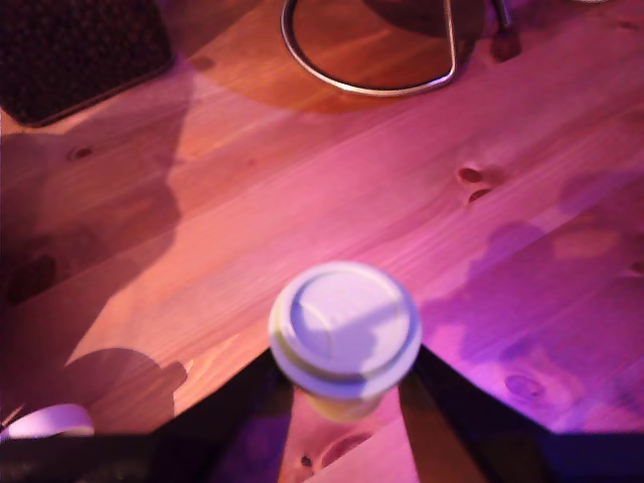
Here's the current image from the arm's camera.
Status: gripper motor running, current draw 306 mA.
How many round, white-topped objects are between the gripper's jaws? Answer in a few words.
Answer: Just one object.
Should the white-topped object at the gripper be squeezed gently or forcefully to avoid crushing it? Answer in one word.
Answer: Gently
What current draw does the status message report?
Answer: The reported current draw is 306 mA.
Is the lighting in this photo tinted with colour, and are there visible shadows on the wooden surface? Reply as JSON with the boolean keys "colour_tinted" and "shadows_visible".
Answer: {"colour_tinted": true, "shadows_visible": true}
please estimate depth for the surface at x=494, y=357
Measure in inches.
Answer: 11.1
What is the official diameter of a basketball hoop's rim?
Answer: A basketball hoop's rim is 18 inches (about 46 cm) in diameter.
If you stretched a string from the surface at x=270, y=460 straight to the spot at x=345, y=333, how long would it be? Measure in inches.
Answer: 1.4
